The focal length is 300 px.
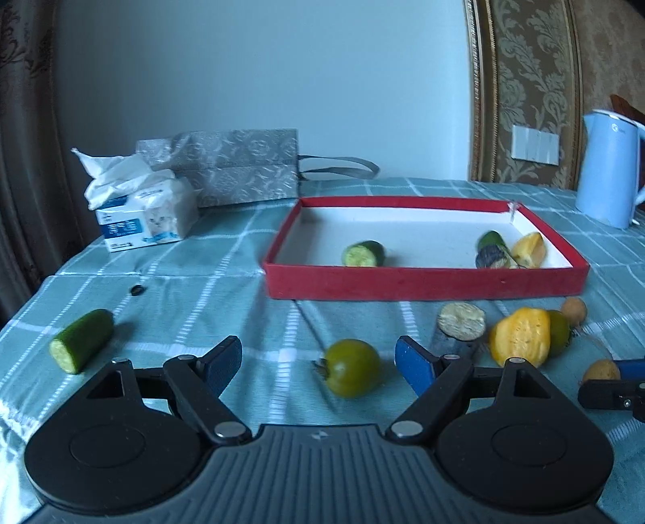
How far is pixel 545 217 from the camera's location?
413 mm

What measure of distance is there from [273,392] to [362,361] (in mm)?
59

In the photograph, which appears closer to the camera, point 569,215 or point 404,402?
point 404,402

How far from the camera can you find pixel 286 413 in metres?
0.160

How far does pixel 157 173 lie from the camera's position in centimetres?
36.1

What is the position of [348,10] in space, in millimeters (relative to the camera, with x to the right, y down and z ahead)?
(74, -646, 547)

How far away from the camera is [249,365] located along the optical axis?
0.193m

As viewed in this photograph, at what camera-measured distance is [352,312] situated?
0.783ft

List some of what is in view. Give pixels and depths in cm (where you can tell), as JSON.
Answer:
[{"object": "grey patterned bag", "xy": [238, 167], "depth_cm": 47.1}, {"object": "green tomato", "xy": [353, 373], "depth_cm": 15.5}, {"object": "pale blue kettle", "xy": [609, 169]}, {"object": "tissue pack", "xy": [141, 209], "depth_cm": 34.7}]

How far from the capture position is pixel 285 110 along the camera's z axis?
2.258ft

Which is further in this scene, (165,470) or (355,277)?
(355,277)

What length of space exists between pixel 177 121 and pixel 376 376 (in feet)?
2.696

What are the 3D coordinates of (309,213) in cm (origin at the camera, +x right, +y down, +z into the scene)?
(-1.3, -7.4, 40.1)

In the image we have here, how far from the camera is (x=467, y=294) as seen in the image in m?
0.233

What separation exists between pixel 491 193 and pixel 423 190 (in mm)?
149

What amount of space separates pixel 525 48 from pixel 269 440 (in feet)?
3.027

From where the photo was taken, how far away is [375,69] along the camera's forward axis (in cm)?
62.7
